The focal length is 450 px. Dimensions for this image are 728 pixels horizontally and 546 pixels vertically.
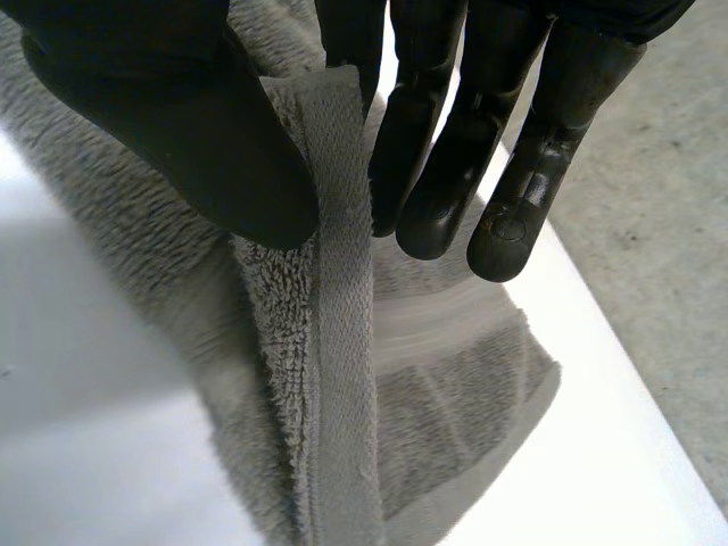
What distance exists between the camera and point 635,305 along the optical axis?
0.57 m

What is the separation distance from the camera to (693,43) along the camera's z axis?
19.92 inches

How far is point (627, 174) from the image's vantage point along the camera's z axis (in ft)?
1.84

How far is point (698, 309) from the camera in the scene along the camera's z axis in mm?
537

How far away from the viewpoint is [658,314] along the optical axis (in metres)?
0.56

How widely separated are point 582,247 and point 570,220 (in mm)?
40

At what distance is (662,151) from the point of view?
1.759 ft

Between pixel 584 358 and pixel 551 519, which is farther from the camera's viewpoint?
pixel 584 358

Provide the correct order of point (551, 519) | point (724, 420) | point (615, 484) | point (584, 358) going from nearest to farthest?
point (551, 519)
point (615, 484)
point (584, 358)
point (724, 420)

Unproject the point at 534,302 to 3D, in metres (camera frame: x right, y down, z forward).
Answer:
(0.158, 0.030, 0.406)

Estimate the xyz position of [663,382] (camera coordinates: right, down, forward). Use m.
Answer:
(0.389, 0.145, 0.568)

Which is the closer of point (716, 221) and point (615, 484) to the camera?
point (615, 484)

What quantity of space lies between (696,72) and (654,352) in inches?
13.29

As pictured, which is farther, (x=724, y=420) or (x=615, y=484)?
(x=724, y=420)

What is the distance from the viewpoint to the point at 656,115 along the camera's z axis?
534 millimetres

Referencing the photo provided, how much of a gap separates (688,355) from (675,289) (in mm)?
84

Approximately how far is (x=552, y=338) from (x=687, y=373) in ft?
0.97

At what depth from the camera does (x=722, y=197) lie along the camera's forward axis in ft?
1.67

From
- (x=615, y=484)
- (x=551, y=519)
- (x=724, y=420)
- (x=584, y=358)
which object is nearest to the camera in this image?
(x=551, y=519)

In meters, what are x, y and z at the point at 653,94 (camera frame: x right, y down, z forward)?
(0.353, -0.210, 0.533)

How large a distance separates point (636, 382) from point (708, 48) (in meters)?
0.40

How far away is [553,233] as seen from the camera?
0.60 metres

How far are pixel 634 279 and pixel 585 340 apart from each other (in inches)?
6.63
